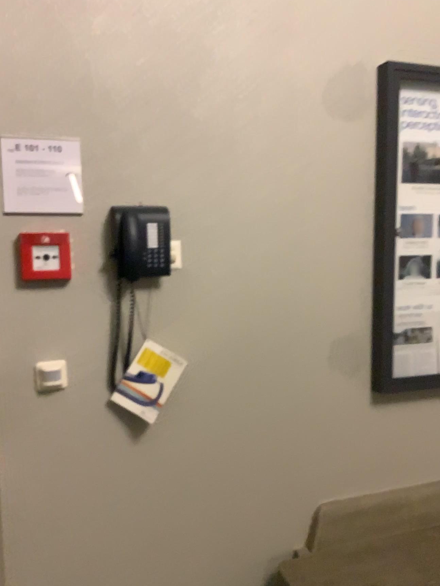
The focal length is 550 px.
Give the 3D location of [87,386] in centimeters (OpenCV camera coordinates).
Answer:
(-40, 28, 165)

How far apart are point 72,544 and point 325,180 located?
4.65 ft

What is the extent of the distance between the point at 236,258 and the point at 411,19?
1062 millimetres

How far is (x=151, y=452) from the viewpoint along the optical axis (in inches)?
68.4

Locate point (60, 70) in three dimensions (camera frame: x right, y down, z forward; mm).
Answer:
(-454, -632, 1556)

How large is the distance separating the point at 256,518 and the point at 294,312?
2.36 feet

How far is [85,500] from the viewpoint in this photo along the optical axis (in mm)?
1676

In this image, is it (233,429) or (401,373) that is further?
(401,373)

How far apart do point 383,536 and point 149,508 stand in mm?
864

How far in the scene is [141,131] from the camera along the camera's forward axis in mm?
1647

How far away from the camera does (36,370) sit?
1.59m

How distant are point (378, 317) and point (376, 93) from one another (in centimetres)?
77

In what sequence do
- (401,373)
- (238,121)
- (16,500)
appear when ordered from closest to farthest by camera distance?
(16,500), (238,121), (401,373)

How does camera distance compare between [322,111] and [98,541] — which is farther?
[322,111]

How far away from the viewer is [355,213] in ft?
6.21

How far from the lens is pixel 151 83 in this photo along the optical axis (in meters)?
1.65

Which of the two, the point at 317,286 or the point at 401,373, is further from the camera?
the point at 401,373

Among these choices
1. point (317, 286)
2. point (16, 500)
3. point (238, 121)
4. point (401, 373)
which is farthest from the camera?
point (401, 373)

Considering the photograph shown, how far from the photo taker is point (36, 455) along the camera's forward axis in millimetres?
1617

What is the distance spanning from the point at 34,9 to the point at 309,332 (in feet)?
4.24

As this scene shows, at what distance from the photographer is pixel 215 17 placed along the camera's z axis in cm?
169

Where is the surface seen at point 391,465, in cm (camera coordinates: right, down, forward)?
(64, 65, 205)

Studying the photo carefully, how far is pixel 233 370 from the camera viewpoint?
5.93 feet
